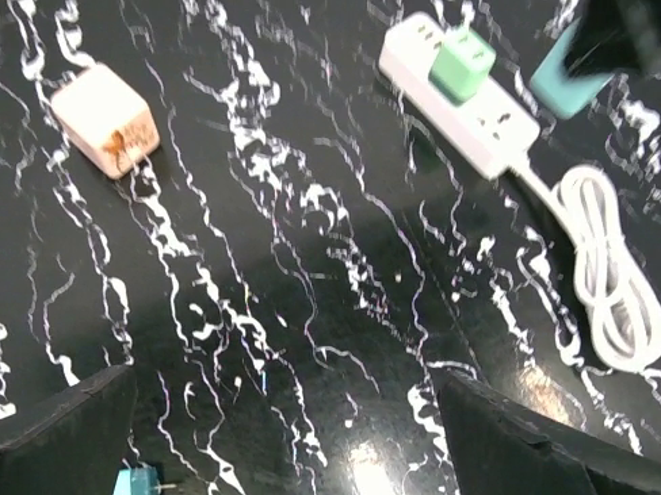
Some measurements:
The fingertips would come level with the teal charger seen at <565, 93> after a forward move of 27 cm.
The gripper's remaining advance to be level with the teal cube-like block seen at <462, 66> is 34 cm.
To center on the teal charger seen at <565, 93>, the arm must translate right.
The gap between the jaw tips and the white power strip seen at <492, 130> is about 38 cm.
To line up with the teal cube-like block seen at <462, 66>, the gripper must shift right.
